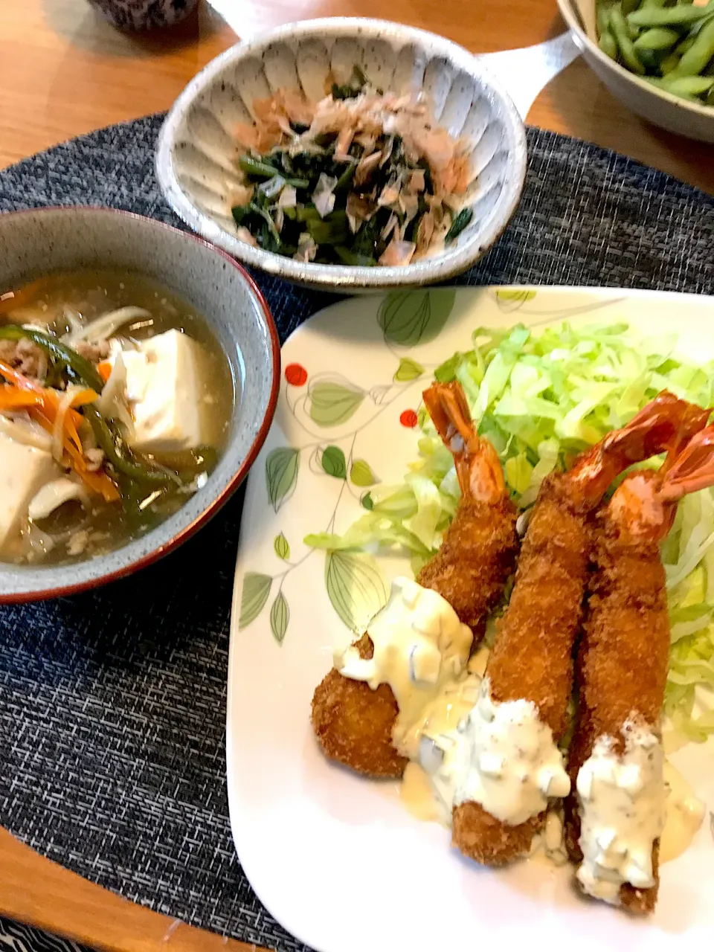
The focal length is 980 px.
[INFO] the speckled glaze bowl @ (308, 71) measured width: 0.143 meters
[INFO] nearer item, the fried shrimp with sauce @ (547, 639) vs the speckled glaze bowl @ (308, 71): the fried shrimp with sauce
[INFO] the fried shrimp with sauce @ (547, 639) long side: 0.155 meters
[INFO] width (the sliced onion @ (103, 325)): 0.008 meters
